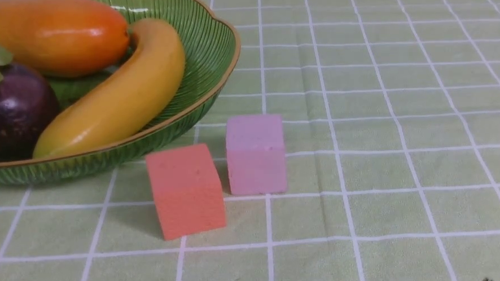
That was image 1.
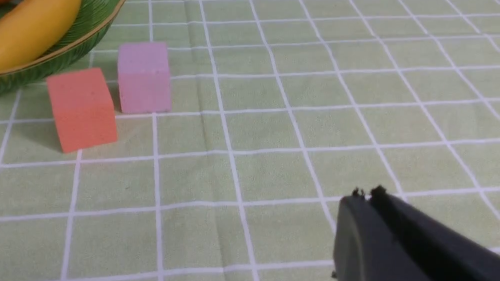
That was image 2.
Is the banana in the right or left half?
Left.
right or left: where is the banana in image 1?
Left.
